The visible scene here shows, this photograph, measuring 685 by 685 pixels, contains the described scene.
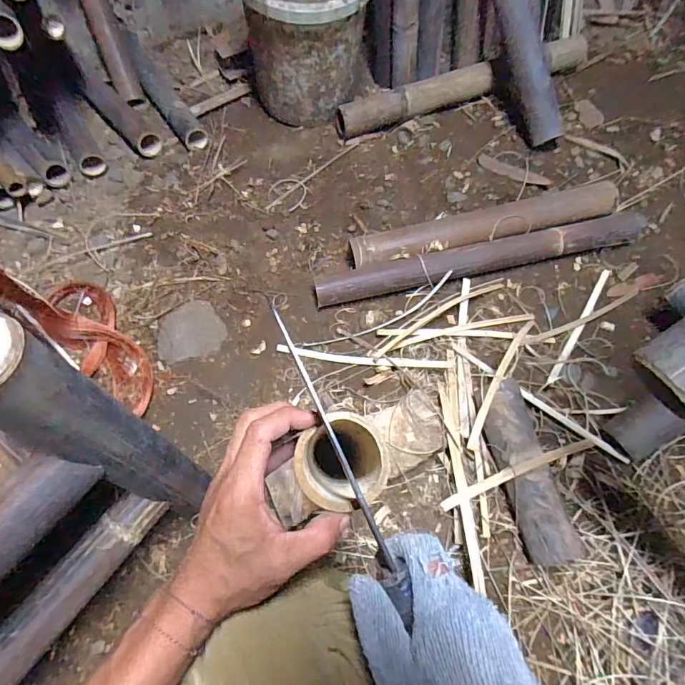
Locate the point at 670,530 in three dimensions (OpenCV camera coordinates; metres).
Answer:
(0.491, 0.282, 0.664)

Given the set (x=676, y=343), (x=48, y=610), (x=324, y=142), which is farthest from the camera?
(x=324, y=142)

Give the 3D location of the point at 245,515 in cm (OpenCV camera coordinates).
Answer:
(-6.1, 10.9, 28.0)

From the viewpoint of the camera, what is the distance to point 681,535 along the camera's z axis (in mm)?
662

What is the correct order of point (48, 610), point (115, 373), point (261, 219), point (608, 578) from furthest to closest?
point (261, 219) → point (115, 373) → point (608, 578) → point (48, 610)

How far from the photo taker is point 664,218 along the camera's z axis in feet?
3.229

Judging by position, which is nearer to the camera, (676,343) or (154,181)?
(676,343)

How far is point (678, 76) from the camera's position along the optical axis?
1.218 metres

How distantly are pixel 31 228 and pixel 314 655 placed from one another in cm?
109.6

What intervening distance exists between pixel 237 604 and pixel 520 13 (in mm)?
1229

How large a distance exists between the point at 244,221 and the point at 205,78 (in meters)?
0.531

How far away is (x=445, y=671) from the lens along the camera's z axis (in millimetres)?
232

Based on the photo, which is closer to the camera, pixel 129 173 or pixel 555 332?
pixel 555 332

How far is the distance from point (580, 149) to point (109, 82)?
1256mm

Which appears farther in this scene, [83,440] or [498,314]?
[498,314]

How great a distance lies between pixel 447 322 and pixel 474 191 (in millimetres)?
366

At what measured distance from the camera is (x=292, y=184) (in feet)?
3.556

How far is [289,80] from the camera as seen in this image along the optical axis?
41.51 inches

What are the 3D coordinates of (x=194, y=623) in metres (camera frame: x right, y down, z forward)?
(-0.090, 0.171, 0.271)

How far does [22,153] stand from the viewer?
1073 mm

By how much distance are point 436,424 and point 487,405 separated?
3.51 inches

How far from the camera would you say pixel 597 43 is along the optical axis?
4.358ft

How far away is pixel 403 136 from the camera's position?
45.12 inches
